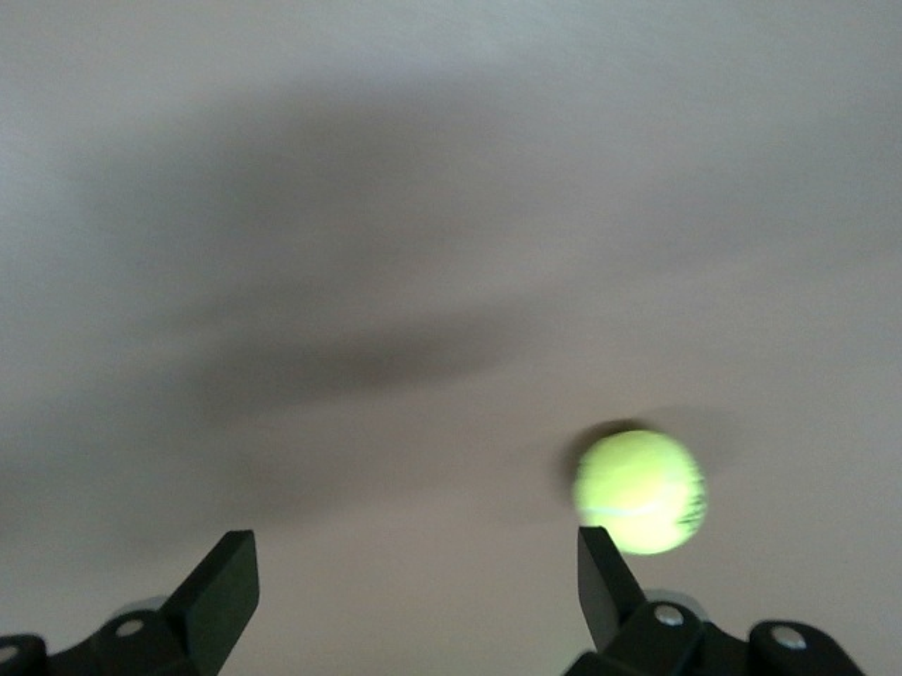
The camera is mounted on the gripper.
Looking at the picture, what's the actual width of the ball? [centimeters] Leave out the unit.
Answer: 7.1
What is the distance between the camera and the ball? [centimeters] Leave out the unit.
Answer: 29.2
